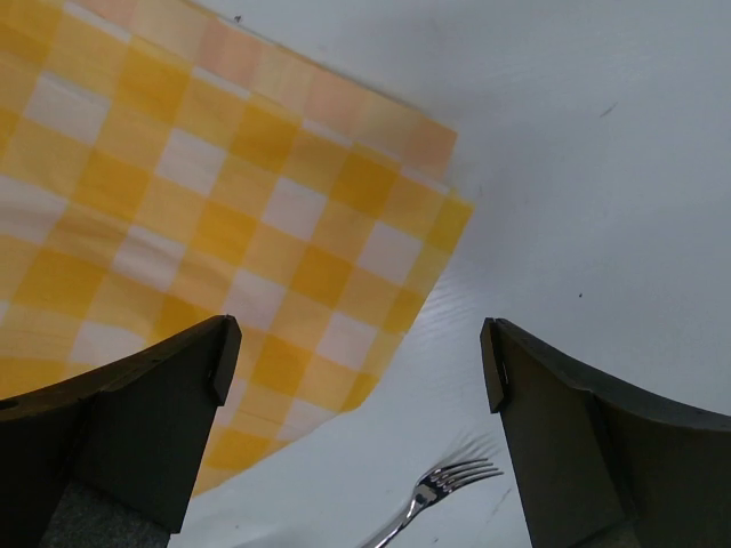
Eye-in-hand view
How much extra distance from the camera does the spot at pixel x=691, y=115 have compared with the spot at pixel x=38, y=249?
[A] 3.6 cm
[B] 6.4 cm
[B] 6.4 cm

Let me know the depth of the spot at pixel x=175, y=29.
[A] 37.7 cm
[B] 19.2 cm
[B] 19.2 cm

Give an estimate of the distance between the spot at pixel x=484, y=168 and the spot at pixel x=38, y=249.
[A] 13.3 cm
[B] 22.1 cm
[B] 22.1 cm

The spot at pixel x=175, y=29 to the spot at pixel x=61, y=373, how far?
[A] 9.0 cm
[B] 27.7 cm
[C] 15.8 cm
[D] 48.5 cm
[C] 15.8 cm

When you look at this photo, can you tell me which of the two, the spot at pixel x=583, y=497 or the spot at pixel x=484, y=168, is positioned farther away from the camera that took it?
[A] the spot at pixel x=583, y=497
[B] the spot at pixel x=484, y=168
[B] the spot at pixel x=484, y=168

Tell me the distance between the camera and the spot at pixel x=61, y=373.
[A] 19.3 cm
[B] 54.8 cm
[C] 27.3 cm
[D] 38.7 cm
[A] 19.3 cm

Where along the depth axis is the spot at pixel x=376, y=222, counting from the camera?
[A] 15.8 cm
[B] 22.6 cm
[B] 22.6 cm

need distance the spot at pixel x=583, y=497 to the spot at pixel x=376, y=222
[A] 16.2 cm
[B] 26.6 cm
[A] 16.2 cm

